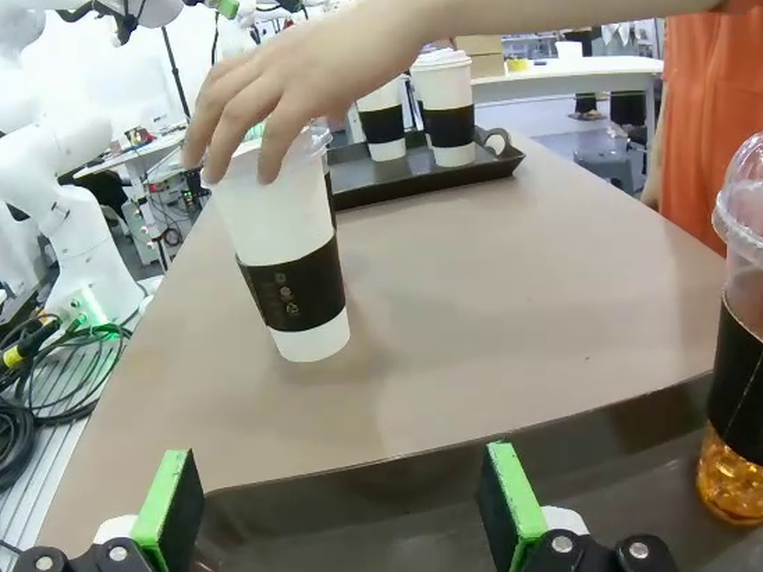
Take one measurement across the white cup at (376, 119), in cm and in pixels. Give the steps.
Physical span: about 7.1 cm
Edges: (360, 121), (402, 118)
Span in the image = sqrt((402 - 360)^2 + (121 - 118)^2) = 42 px
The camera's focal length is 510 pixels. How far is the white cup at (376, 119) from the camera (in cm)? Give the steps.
Distance from the camera = focal length * physical span / span in the image = 510 * 7.1 / 42 = 86.2 cm
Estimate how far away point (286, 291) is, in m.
0.354
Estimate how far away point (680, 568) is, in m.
0.177
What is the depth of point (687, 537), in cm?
18.9
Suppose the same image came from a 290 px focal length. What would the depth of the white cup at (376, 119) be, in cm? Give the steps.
Distance from the camera = focal length * physical span / span in the image = 290 * 7.1 / 42 = 49.0 cm
